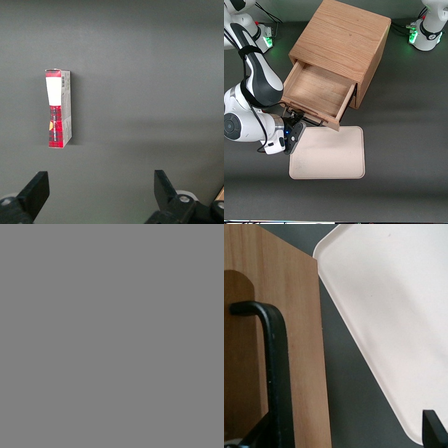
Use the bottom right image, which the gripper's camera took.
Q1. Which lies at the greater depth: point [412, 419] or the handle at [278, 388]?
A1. point [412, 419]

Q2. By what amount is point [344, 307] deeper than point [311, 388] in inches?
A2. I'd say 8.0 inches.

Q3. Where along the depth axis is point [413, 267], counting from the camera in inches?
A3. Approximately 14.1 inches.

